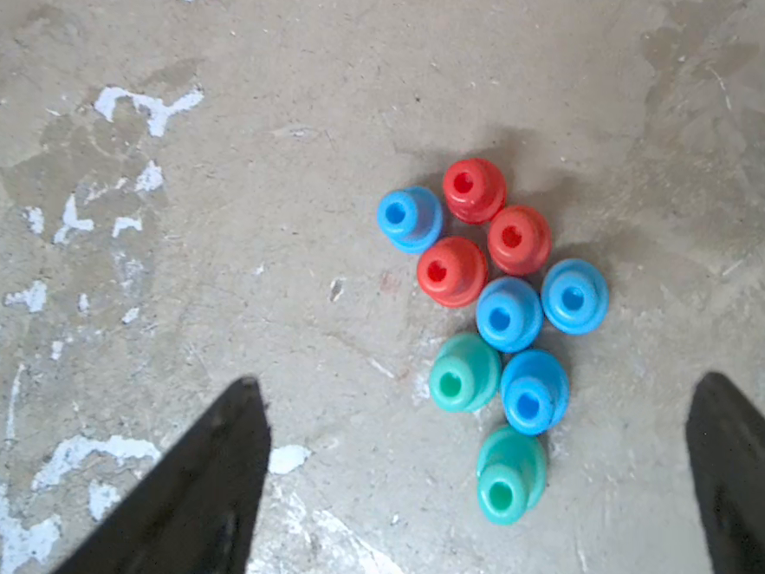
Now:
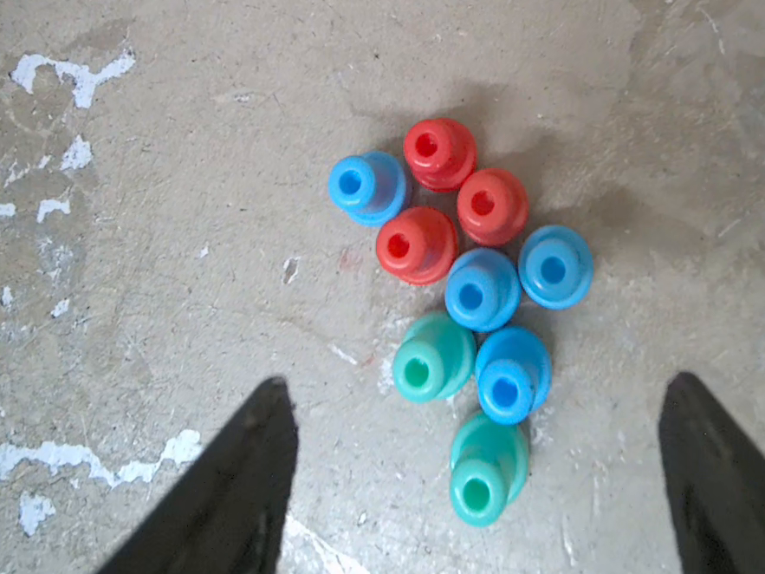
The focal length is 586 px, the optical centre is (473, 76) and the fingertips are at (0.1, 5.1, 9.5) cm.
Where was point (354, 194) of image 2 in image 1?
[398, 224]
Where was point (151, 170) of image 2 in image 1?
[214, 194]
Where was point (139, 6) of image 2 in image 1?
[208, 47]
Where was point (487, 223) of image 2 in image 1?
[514, 254]
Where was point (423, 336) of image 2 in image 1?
[456, 353]
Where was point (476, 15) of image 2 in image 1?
[508, 66]
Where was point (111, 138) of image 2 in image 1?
[180, 164]
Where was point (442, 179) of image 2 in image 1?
[475, 213]
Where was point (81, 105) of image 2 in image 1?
[154, 134]
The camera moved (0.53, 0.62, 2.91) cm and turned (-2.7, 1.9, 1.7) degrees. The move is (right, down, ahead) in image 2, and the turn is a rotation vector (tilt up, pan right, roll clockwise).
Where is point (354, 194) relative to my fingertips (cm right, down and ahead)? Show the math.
In image 1: (398, 224)
Lens distortion: small
Corrected for the turn = (398, 224) rotated by (2.7, -1.9, -1.7) degrees = (383, 198)
Parallax in x = 383 - 354 = 29 px
Pixels from centre = 383 - 473 = -90 px
Depth = (focal length * move right - pixels from centre * move ahead) / parallax = (586 * 0.53 - (-90) * 2.91) / 29 = (310.58 - (-261.9)) / 29 = 572.48 / 29 = 19.7 cm
Right of the camera ≈ -4.0 cm
Down from the camera ≈ 3.7 cm
Offset = (right, down, depth) - fingertips = (-4.0, 3.7, 19.7) - (0.1, 5.1, 9.5) = (-4.1, -1.4, 10.2) cm
Between the fingers? no
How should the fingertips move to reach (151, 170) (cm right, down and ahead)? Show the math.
In image 1: (214, 194)
Lens distortion: small
Corrected for the turn = (214, 194) rotated by (2.7, -1.9, -1.7) degrees = (196, 175)
Parallax in x = 196 - 151 = 45 px
Pixels from centre = 196 - 473 = -277 px
Depth = (focal length * move right - pixels from centre * move ahead) / parallax = (586 * 0.53 - (-277) * 2.91) / 45 = (310.58 - (-806.07)) / 45 = 1116.65 / 45 = 24.8 cm
Right of the camera ≈ -13.6 cm
Down from the camera ≈ 3.7 cm
Offset = (right, down, depth) - fingertips = (-13.6, 3.7, 24.8) - (0.1, 5.1, 9.5) = (-13.7, -1.4, 15.3) cm
Between the fingers? no
